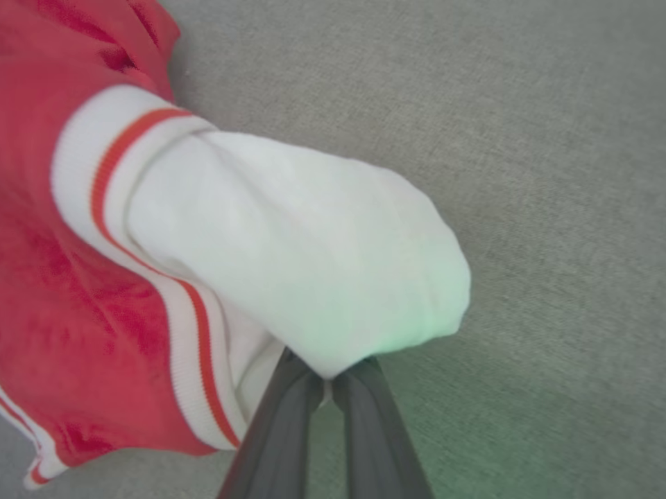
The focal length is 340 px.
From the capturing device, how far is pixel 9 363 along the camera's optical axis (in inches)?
4.84

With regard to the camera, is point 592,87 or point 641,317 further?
point 592,87

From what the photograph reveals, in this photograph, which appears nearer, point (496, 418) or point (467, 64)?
point (496, 418)

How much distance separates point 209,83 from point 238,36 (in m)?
0.035

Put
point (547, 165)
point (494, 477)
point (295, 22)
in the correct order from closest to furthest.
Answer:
1. point (494, 477)
2. point (547, 165)
3. point (295, 22)

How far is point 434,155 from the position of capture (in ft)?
0.482

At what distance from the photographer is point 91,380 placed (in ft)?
0.378

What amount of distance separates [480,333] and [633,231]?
73mm

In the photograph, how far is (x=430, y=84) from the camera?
16.0cm

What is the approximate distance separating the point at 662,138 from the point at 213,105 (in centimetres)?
20.4

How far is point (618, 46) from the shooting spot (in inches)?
6.53

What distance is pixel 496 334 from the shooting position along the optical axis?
123 millimetres

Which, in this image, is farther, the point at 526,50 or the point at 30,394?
the point at 526,50

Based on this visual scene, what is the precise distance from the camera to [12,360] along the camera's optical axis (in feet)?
0.403

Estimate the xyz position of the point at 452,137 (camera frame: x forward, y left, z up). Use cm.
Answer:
(14.9, -5.2, 4.9)

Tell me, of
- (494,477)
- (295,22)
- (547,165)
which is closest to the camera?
(494,477)

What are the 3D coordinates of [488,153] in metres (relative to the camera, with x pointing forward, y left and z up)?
(0.145, -0.066, 0.041)

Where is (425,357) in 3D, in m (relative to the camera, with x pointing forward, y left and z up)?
(0.123, -0.033, -0.038)

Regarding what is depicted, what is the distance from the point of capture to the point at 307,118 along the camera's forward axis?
15.9cm

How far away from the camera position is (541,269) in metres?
0.128

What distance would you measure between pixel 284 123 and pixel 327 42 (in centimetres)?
5.5

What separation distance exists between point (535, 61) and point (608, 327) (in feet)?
0.411

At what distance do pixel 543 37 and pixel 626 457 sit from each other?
184mm
